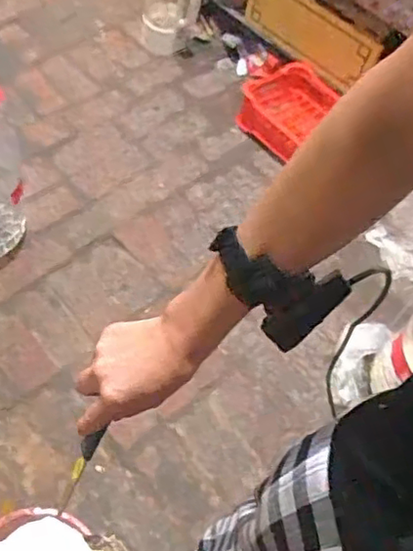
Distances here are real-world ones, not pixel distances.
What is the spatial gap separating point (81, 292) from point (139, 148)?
49.8 cm

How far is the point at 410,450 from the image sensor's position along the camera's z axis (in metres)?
0.36

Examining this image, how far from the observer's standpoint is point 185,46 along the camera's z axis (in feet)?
6.46

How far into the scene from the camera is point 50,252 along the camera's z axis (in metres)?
1.47

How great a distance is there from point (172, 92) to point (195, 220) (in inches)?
20.33

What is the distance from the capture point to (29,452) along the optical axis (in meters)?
1.18

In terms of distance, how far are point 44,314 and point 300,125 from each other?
90.9 centimetres

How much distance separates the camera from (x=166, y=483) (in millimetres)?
1194

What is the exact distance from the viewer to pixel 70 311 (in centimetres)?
137.4

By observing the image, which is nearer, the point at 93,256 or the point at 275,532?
the point at 275,532

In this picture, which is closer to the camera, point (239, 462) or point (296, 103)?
point (239, 462)

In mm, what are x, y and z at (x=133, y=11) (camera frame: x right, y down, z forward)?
(-246, -832, 1946)

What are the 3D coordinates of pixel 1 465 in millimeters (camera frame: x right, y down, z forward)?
(-336, 311, 931)

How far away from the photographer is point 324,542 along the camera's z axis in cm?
41.0

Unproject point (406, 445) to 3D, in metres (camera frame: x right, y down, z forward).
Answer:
(0.111, 0.098, 0.368)

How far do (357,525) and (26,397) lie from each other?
3.286ft

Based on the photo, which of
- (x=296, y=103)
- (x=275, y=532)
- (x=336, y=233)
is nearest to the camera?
(x=336, y=233)

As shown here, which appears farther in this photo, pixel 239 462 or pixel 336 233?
pixel 239 462

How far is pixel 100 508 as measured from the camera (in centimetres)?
112.5

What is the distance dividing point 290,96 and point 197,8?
0.41 metres

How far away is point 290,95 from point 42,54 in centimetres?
75.9

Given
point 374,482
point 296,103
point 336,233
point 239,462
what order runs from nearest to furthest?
point 374,482, point 336,233, point 239,462, point 296,103

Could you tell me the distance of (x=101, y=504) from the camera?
1131mm
